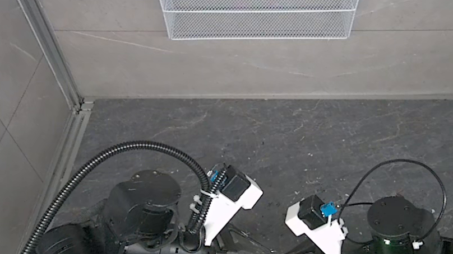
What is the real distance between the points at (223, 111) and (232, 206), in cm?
74.5
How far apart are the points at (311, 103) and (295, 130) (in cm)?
11.8
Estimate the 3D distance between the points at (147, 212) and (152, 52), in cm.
79.7
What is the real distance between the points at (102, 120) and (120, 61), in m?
0.179
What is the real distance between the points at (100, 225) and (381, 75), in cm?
98.6
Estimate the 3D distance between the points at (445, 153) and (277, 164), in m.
0.461
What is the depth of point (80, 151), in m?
1.115
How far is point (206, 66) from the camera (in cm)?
118.2
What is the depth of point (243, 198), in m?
0.485
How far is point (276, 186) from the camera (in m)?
1.038
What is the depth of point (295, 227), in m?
0.515
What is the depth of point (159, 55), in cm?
113.9
